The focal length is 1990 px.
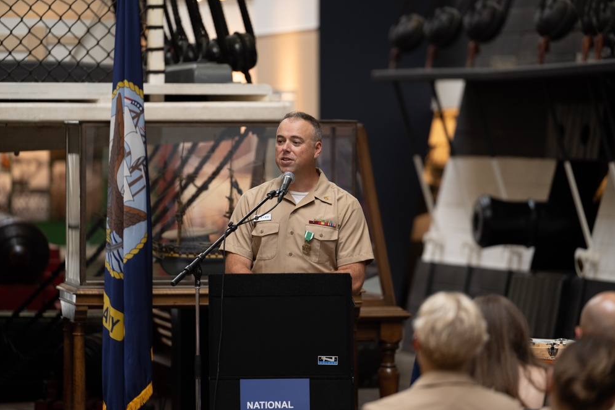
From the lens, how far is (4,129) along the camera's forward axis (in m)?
11.5

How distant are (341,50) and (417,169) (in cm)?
250

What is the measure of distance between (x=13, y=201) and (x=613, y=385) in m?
24.4

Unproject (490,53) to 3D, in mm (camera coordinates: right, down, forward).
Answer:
(1841, -1527, 20032)

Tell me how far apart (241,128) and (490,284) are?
8.68 meters

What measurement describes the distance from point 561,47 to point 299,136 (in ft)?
32.3

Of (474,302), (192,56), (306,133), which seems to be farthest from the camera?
(192,56)

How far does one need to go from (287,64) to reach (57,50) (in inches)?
502

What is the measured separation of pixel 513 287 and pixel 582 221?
1.61 metres

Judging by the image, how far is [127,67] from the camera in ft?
30.6

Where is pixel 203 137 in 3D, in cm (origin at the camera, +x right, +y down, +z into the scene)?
(-57, -37, 1090)

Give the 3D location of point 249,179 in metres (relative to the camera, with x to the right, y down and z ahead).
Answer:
(-0.32, -0.14, 11.05)

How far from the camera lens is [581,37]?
17407 mm

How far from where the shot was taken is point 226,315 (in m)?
7.78

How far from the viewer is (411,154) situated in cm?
2303

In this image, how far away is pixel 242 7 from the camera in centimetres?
1247

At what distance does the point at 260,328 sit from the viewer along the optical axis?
7793 mm

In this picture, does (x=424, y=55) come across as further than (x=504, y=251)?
Yes

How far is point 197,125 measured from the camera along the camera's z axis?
10.8 metres

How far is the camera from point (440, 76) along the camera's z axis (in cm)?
1922

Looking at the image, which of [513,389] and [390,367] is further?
[390,367]

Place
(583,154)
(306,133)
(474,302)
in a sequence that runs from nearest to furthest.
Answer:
1. (474,302)
2. (306,133)
3. (583,154)

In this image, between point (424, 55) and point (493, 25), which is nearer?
point (493, 25)
